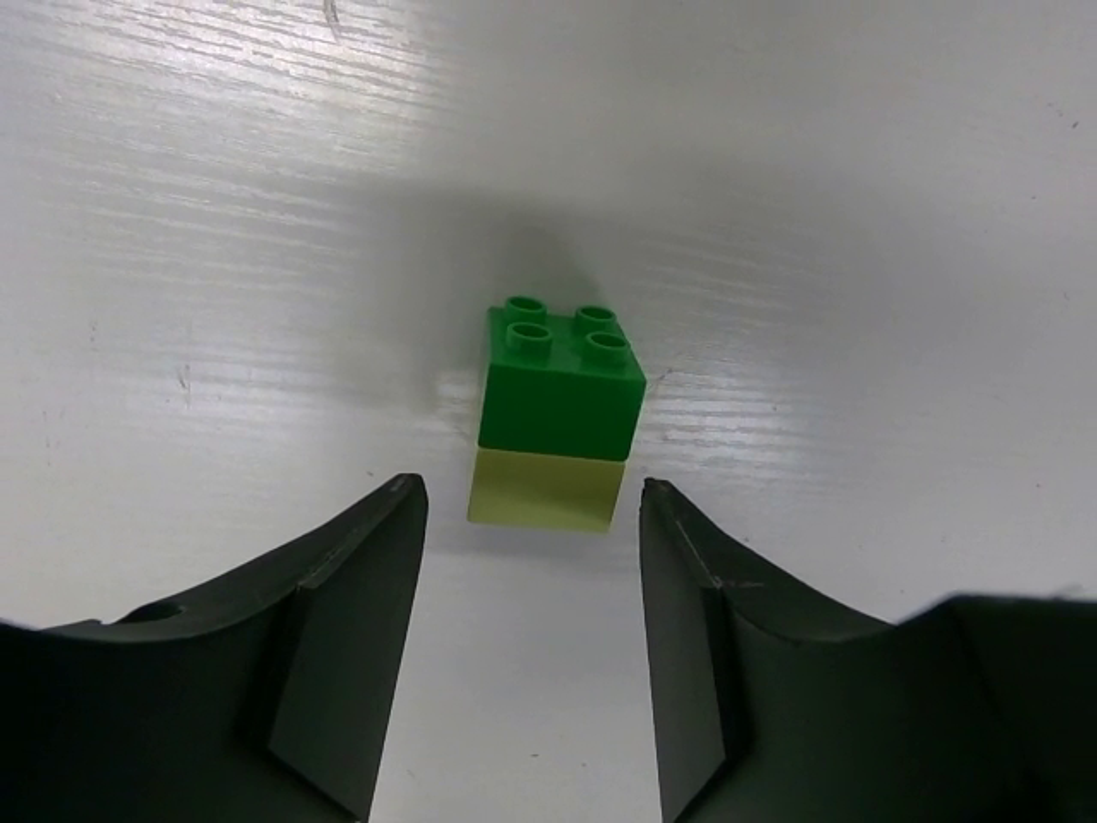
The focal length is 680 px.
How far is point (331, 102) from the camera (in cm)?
13.1
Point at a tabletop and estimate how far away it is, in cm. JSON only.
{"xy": [257, 206], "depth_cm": 14.0}
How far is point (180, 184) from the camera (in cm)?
13.6
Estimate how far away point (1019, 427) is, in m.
0.184
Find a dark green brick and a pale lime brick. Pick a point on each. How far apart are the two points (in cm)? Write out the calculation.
Dark green brick: at (563, 386), depth ~ 12.8 cm
Pale lime brick: at (540, 489), depth ~ 14.0 cm
Offset across the image ~ 2.1 cm
Depth offset = 14.0 - 12.8 = 1.2 cm
Distance = sqrt(offset across the image**2 + depth offset**2) = sqrt(2.1**2 + 1.2**2) = 2.4 cm
